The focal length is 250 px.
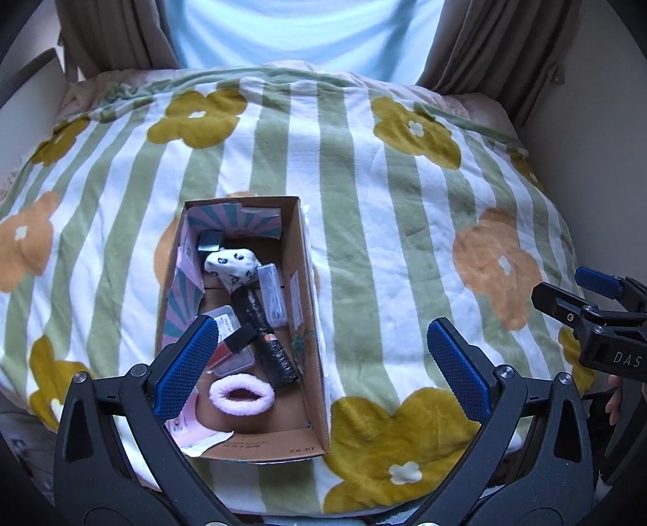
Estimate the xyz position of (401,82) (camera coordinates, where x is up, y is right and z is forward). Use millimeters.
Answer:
(755, 354, 919)

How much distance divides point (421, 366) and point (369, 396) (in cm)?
10.6

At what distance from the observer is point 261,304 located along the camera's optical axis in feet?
1.103

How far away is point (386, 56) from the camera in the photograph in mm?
819

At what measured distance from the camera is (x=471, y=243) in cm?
47.1

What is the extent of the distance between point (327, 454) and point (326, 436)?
0.317 ft

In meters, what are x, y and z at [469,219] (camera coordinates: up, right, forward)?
(0.063, 0.327, 0.490)

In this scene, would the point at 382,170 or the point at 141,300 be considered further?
the point at 382,170

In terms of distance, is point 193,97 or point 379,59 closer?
point 193,97

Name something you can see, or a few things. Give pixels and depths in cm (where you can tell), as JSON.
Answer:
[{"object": "clear plastic case", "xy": [237, 359]}, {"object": "pink fluffy hair tie", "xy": [242, 393]}, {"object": "blanket", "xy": [364, 226], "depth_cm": 45.2}, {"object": "cardboard box", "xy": [310, 325], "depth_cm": 25.0}, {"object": "black tube", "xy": [263, 328], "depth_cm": 30.7}, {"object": "white spotted pouch", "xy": [232, 265], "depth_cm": 31.0}]

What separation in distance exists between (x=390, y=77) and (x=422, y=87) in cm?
21.2

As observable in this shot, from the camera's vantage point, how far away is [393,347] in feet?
1.150

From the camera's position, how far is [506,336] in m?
0.362

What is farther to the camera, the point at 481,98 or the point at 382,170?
the point at 481,98

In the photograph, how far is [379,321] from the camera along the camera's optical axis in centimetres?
36.8

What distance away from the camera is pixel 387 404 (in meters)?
0.282

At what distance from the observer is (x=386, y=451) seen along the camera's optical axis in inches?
9.84

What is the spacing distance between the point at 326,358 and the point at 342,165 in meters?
0.363
